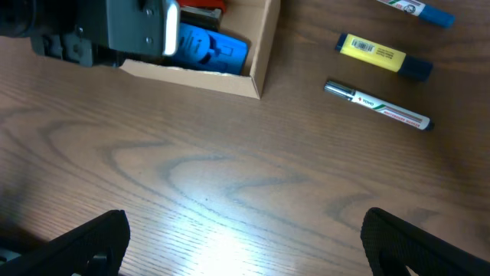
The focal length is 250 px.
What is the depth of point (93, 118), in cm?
37.3
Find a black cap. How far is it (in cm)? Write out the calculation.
Location: (416, 69)
Endpoints: (403, 64), (430, 73)
Size in pixels = √((430 - 403)² + (73 - 64)²) = 28 px
Physical size ≈ 3.2 cm
Distance = focal length × physical size / size in pixels = 250 × 3.2 / 28 = 28.6 cm
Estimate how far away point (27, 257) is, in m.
0.060
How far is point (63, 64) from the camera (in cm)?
38.7
